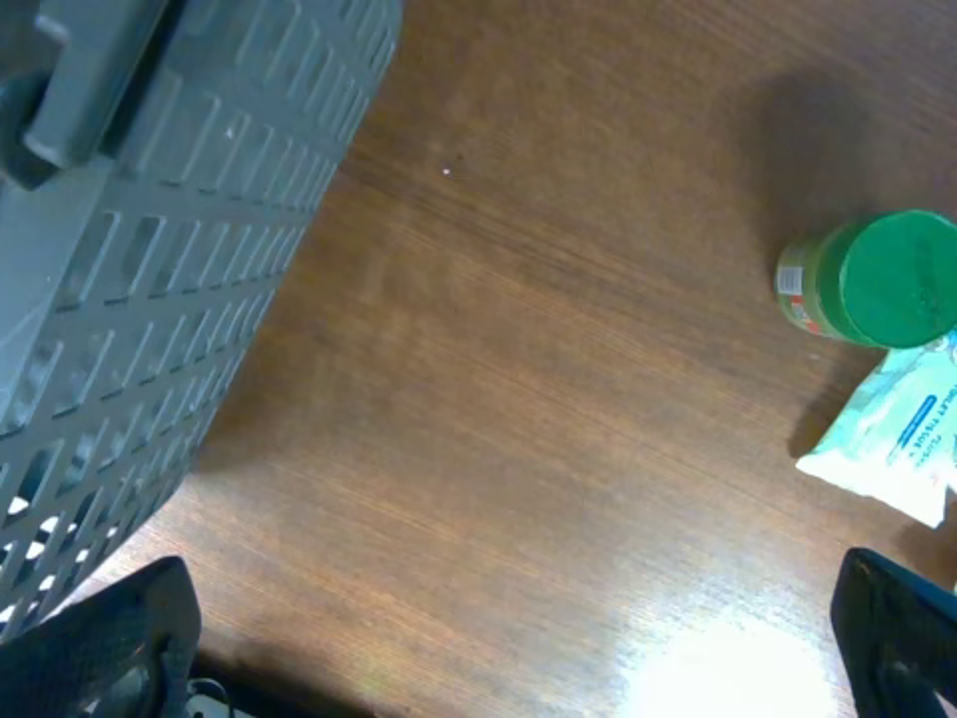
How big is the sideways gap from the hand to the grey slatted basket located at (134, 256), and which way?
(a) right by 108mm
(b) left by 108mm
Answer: b
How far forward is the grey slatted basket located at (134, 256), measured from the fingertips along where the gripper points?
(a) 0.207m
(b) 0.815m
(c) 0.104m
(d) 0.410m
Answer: c
